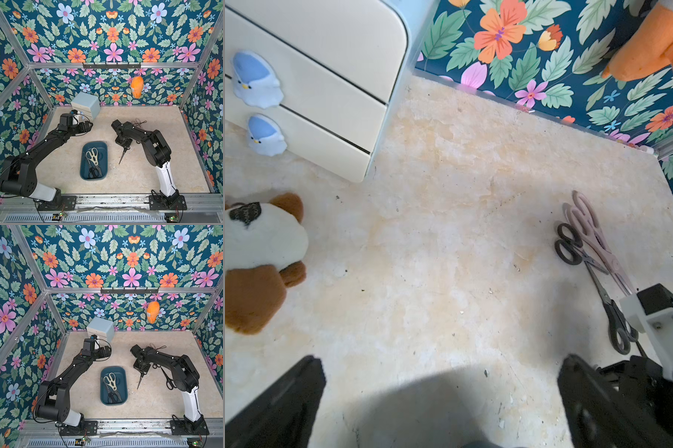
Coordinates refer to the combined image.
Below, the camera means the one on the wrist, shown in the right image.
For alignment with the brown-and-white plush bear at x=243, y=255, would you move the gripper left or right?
Left.

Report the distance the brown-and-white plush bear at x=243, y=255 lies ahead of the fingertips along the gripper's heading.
Approx. 8.4 centimetres.

